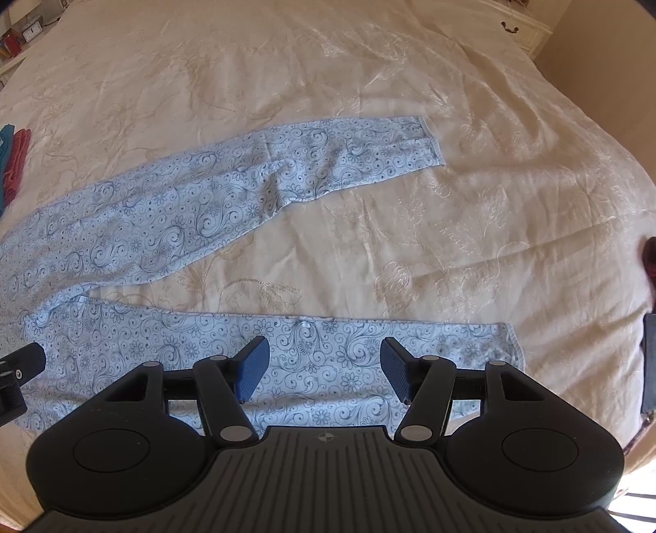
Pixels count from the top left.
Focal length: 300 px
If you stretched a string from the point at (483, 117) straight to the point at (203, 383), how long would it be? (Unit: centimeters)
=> 52.7 cm.
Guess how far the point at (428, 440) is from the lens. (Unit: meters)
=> 0.054 m.
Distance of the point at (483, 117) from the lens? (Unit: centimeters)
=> 40.5 cm.
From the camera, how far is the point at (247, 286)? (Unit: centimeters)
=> 31.8 cm.
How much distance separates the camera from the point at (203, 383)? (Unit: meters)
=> 0.078 m.
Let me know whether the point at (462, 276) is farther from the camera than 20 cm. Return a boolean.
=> True
